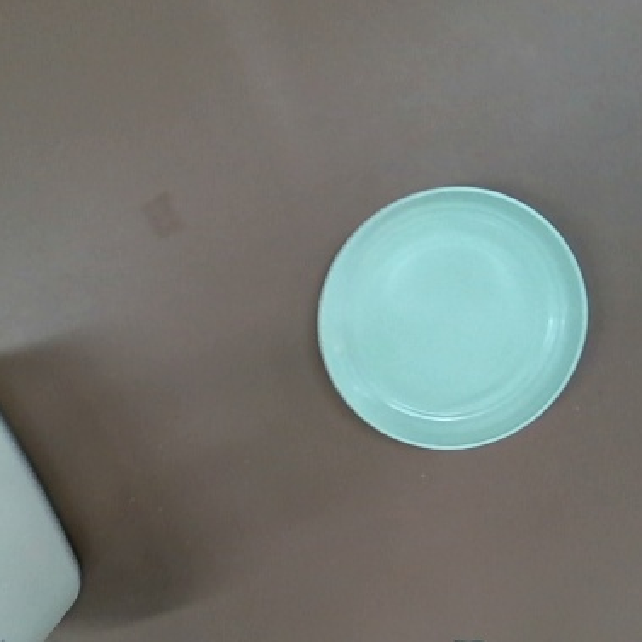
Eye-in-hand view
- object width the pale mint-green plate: 20.1 centimeters.
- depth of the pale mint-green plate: 51.3 centimeters.
